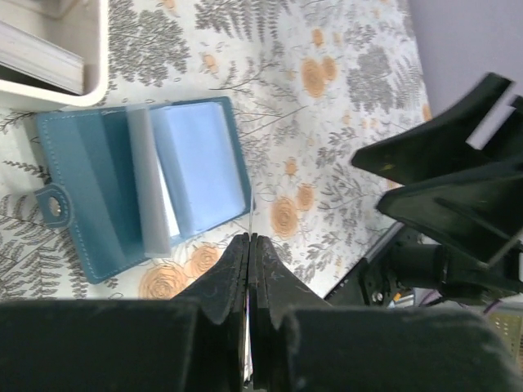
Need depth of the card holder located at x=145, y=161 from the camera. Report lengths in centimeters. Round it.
Maybe 22 centimeters.
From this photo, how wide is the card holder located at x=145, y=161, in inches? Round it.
I'd estimate 4 inches.
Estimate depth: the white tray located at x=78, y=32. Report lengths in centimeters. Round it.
The white tray located at x=78, y=32 sits about 19 centimeters away.
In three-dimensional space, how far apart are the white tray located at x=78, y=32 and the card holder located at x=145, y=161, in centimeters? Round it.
Just about 8 centimeters.
